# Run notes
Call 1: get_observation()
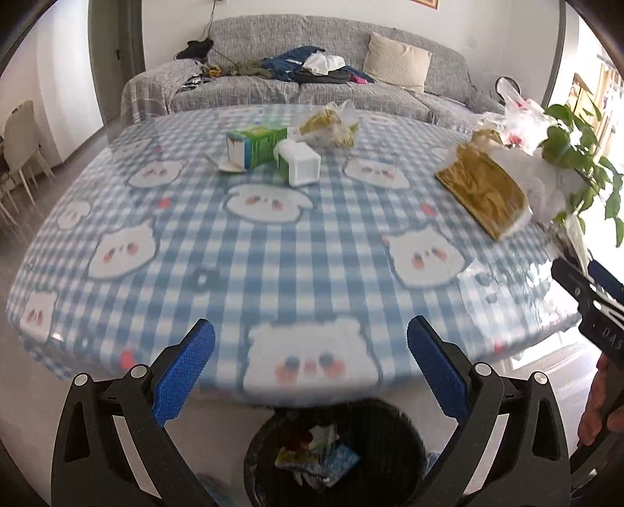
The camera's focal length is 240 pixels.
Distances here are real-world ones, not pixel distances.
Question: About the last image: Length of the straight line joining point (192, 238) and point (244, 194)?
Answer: It's about 8.5 cm.

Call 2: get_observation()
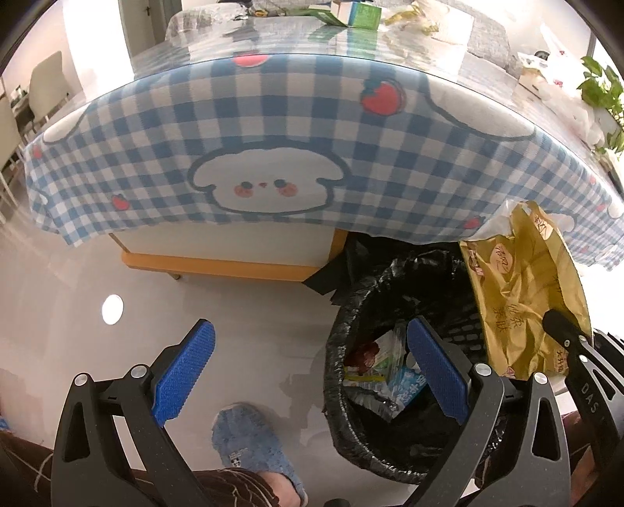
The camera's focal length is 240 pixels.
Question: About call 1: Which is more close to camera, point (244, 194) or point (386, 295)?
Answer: Point (386, 295) is closer.

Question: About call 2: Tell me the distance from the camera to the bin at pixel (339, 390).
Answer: It's 19.9 cm away.

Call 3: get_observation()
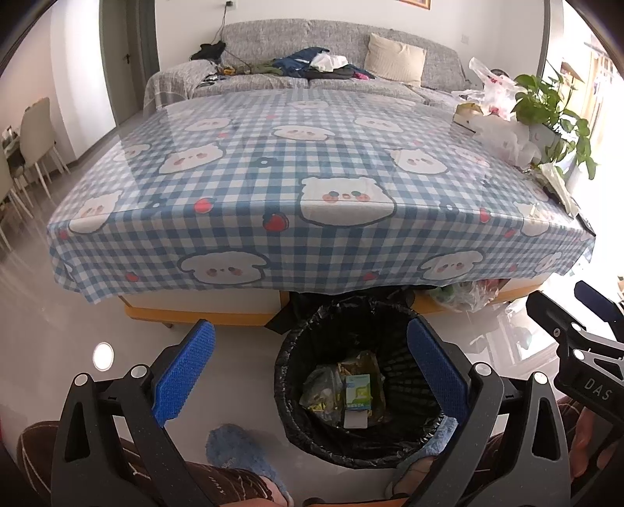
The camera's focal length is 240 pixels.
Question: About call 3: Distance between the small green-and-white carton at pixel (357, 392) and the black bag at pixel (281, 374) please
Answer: Roughly 19.3 cm.

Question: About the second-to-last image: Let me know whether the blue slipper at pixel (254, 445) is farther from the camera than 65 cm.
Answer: no

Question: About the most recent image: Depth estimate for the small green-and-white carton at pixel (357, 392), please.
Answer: Around 41.1 cm.

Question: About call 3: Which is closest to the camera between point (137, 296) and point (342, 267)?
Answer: Point (342, 267), it seems.

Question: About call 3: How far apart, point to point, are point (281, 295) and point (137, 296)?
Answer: 32.4 cm or so.

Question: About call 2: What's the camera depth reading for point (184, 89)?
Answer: It's 10.5 cm away.

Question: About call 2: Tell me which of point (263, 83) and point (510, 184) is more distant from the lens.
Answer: Point (510, 184) is farther.

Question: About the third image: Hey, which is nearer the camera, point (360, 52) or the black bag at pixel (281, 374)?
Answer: The nearer one is the black bag at pixel (281, 374).

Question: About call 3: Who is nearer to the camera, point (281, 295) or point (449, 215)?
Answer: Point (449, 215) is closer to the camera.

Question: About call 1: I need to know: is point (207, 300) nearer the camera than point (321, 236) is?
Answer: yes

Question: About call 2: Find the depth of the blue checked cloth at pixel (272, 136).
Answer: 14.1 cm, roughly.

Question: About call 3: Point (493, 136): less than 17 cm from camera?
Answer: no

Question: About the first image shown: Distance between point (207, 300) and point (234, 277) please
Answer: Estimated: 3.2 cm.

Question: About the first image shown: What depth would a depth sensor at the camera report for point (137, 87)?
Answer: Depth: 70.2 cm.

